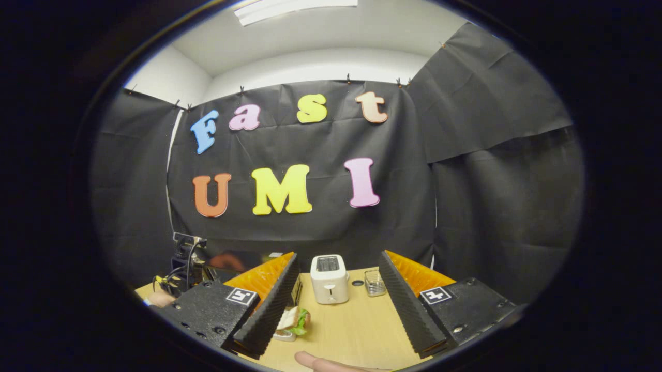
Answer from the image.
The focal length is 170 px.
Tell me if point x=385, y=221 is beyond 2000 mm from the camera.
no

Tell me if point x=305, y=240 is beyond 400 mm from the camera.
yes

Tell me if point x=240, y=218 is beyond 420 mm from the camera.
yes

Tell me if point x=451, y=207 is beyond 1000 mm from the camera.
no

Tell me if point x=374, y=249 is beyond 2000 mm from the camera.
no

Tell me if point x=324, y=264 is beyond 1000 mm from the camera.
no

